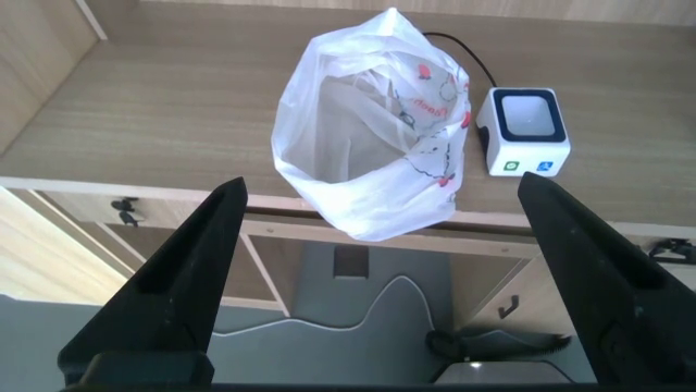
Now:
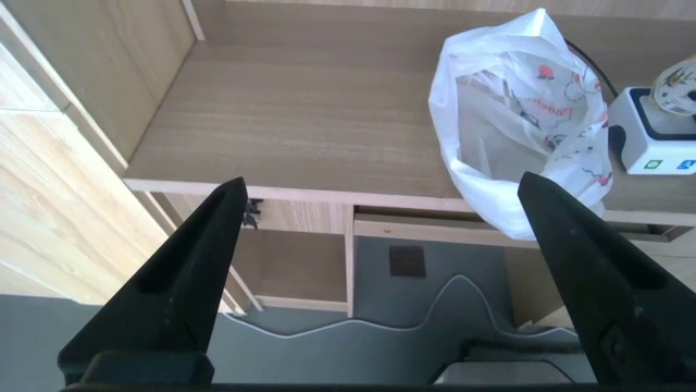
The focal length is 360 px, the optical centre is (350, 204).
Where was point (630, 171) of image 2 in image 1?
[491, 172]
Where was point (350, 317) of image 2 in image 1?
[288, 316]
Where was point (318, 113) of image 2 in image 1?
[197, 113]
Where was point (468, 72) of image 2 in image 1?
[352, 71]
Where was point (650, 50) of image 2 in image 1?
[551, 51]
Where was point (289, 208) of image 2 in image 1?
[167, 207]
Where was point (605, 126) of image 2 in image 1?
[464, 127]
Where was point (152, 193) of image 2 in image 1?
[35, 191]
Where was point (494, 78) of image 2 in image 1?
[379, 78]
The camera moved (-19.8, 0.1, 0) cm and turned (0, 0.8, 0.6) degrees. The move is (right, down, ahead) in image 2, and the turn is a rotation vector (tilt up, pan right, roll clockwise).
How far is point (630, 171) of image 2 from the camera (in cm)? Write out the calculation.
In image 1: (491, 172)
Lens distortion: small
With the camera's turn undone = (491, 172) rotated by (0, -0.8, -0.6) degrees = (485, 171)
Disparity in x = 485 - 630 = -145 px
Pixels from centre = 485 - 350 = 135 px
Depth = (focal length * move right - pixels from centre * move ahead) / disparity = (360 * (-19.8) - 135 * 0) / (-145) = (-7128 - 0) / (-145) = -7128 / (-145) = 49.2 cm
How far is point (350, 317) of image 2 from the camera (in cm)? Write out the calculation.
In image 1: (288, 316)
Lens distortion: small
With the camera's turn undone = (288, 316) rotated by (0, -0.8, -0.6) degrees = (284, 317)
Disparity in x = 284 - 350 = -66 px
Pixels from centre = 284 - 350 = -66 px
Depth = (focal length * move right - pixels from centre * move ahead) / disparity = (360 * (-19.8) - (-66) * 0) / (-66) = (-7128 - 0) / (-66) = -7128 / (-66) = 108.0 cm
